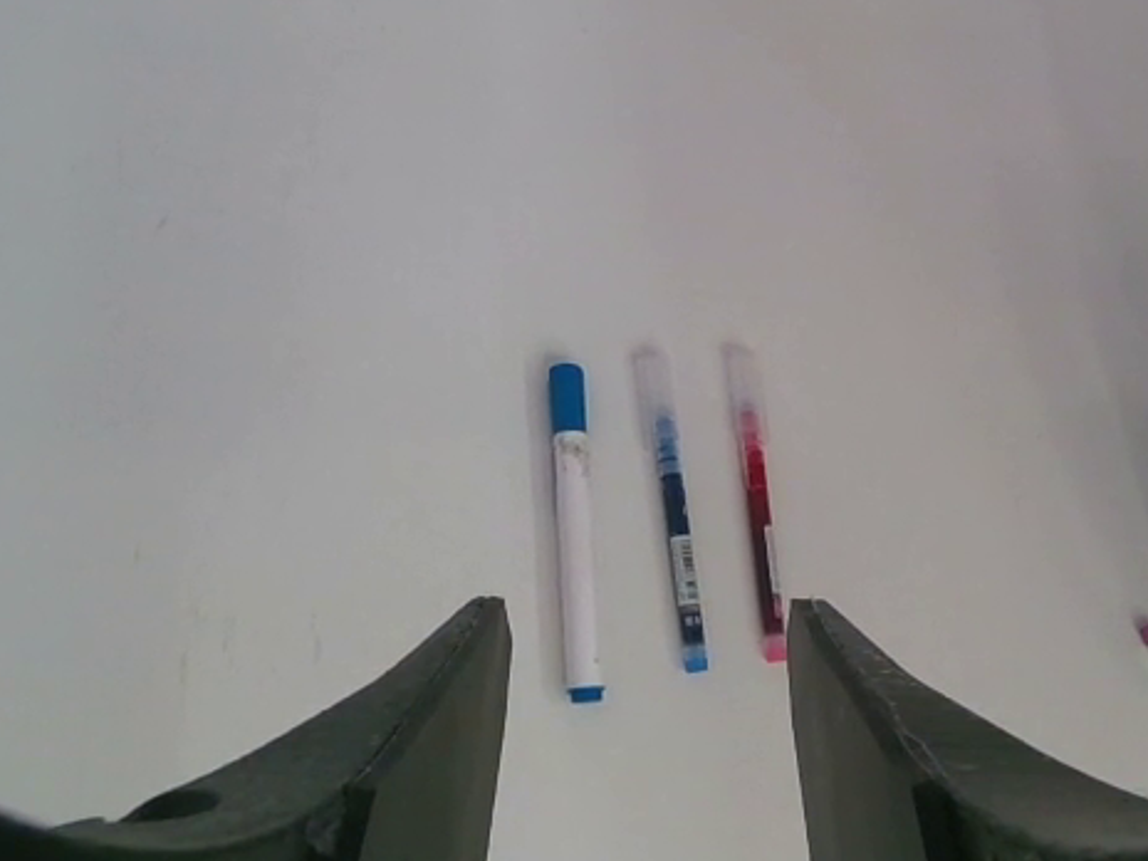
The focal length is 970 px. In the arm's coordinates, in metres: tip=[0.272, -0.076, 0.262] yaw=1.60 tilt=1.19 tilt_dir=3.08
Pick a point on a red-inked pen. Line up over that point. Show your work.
Red-inked pen: pixel (738, 362)
Going straight down, the gripper lands at: (515, 736)
Gap right in the image ≈ 0.097 m
Gap up in the image ≈ 0.170 m
Image right, in the arm's axes = (cos(yaw), sin(yaw)) = (cos(1.60), sin(1.60)) = (-0.029, 1.000)
Image up, in the arm's axes = (-sin(yaw), cos(yaw)) = (-1.000, -0.029)
Move = gap right * image right + gap up * image up = 0.097 * (-0.029, 1.000) + 0.170 * (-1.000, -0.029) = (-0.173, 0.092) m
Target = tip + move = (0.272, -0.076) + (-0.173, 0.092) = (0.099, 0.016) m
Length of the move = sqrt((-0.173)^2 + 0.092^2) = 0.196 m
Lined up already (within 0.02 m)? 0.196 >= 0.02, so no
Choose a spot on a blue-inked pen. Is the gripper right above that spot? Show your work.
Blue-inked pen: pixel (651, 369)
Going straight down, the gripper lands at: (515, 736)
Gap right in the image ≈ 0.056 m
Gap up in the image ≈ 0.162 m
Image right, in the arm's axes = (cos(yaw), sin(yaw)) = (cos(1.60), sin(1.60)) = (-0.029, 1.000)
Image up, in the arm's axes = (-sin(yaw), cos(yaw)) = (-1.000, -0.029)
Move = gap right * image right + gap up * image up = 0.056 * (-0.029, 1.000) + 0.162 * (-1.000, -0.029) = (-0.164, 0.051) m
Target = tip + move = (0.272, -0.076) + (-0.164, 0.051) = (0.108, -0.025) m
Length of the move = sqrt((-0.164)^2 + 0.051^2) = 0.172 m
Lined up (within 0.02 m)? 0.172 >= 0.02, so no
